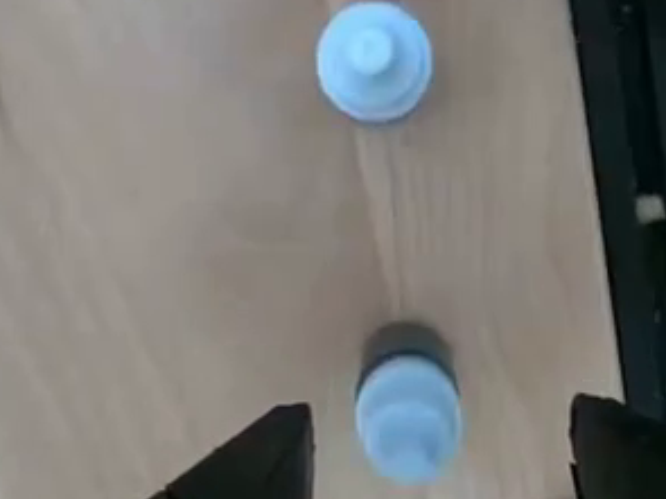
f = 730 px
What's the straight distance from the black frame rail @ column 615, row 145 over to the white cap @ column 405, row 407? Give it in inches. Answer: 2.6
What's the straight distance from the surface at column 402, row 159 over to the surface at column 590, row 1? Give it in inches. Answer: 1.7
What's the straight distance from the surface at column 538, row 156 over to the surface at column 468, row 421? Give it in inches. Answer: 2.1
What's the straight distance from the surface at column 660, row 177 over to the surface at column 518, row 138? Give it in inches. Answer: 1.2
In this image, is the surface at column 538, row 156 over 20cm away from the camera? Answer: no
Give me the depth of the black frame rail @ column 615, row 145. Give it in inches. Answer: 5.4
